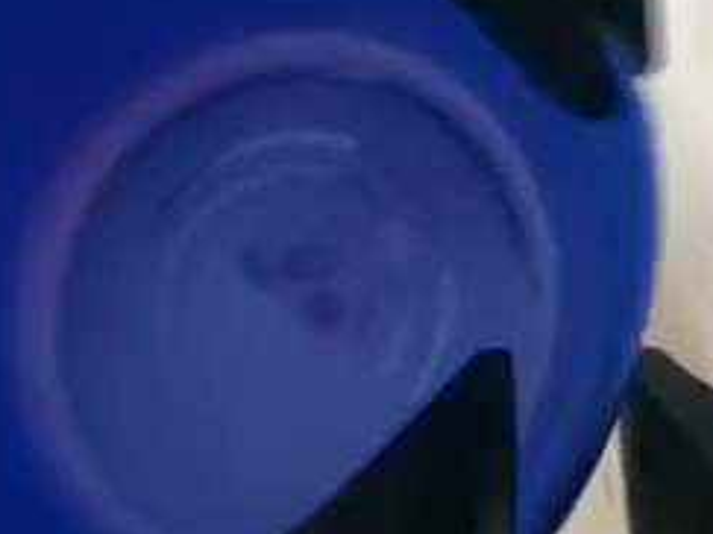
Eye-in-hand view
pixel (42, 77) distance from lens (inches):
6.4
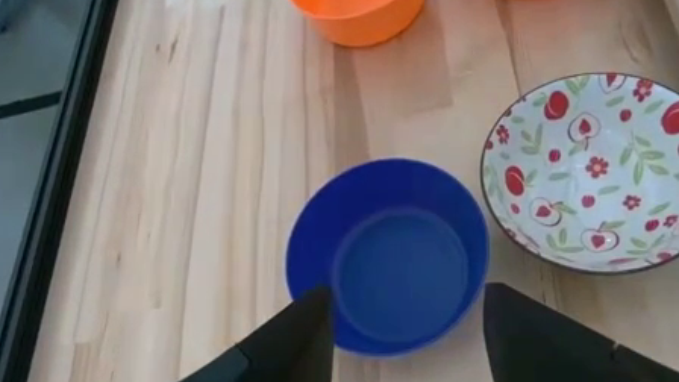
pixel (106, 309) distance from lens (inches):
14.7
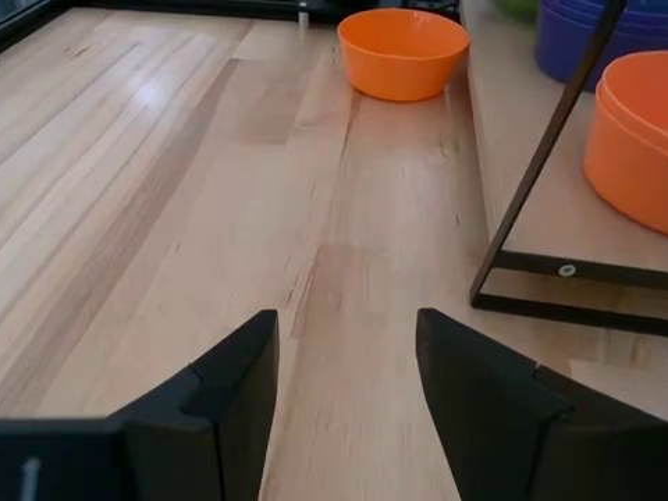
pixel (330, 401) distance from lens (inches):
8.4
